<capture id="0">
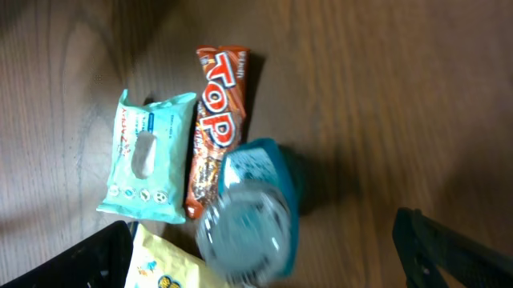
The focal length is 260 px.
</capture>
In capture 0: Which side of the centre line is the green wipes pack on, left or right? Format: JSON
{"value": "left"}

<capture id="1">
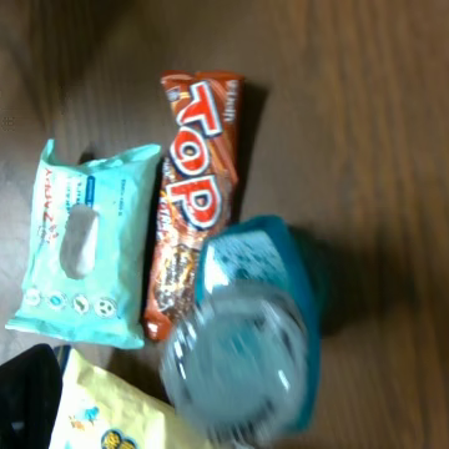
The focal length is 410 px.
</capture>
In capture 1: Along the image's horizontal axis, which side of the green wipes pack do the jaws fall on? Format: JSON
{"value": "right"}

